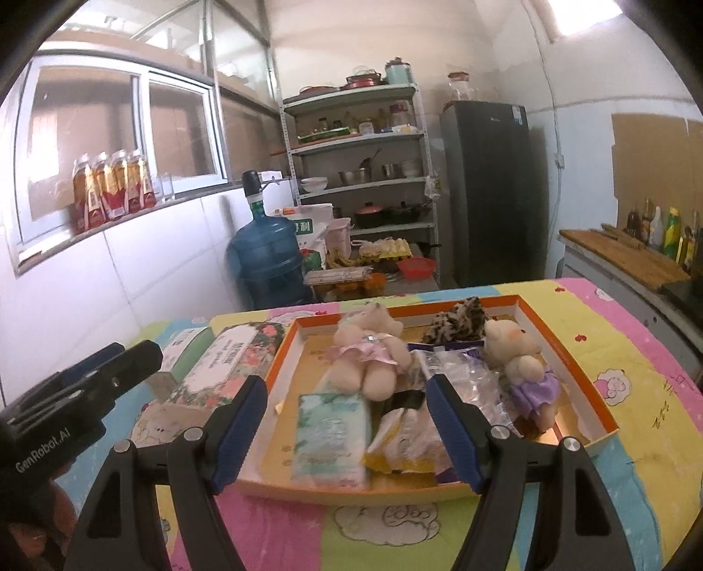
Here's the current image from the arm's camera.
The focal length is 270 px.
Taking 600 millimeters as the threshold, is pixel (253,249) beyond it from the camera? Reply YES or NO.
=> YES
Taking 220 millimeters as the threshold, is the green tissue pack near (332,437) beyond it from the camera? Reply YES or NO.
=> NO
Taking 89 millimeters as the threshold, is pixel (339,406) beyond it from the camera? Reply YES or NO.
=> YES
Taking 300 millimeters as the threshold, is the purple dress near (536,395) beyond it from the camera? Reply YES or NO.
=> NO
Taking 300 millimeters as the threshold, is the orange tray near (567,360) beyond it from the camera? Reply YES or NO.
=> NO
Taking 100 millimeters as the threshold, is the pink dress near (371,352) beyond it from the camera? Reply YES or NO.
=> YES
